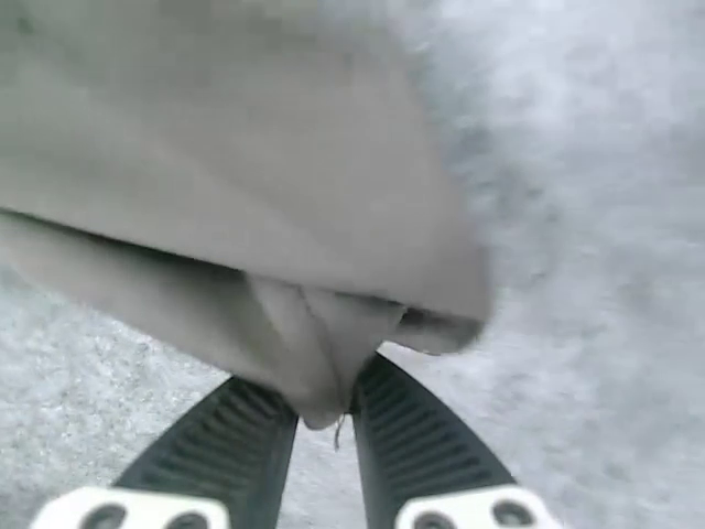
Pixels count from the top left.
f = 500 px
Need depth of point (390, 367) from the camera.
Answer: 12.9 centimeters
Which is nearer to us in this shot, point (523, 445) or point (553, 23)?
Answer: Point (553, 23)
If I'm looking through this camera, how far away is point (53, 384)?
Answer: 17.7 centimeters
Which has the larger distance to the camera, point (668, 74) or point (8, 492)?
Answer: Point (8, 492)
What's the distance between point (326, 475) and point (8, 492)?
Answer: 13.2 centimeters
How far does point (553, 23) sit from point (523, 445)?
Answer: 14.2 centimeters
